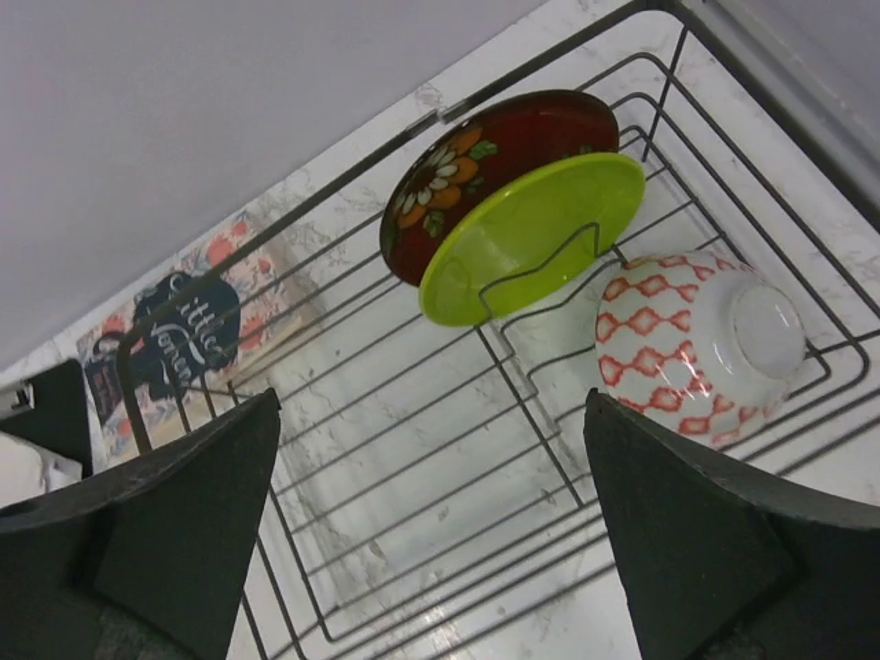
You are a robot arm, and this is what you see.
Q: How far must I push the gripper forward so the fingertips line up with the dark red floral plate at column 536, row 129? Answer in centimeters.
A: 19.5 cm
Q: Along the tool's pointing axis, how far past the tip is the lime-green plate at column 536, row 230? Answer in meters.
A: 0.154 m
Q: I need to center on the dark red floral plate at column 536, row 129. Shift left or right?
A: right
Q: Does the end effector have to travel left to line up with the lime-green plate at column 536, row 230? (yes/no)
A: no
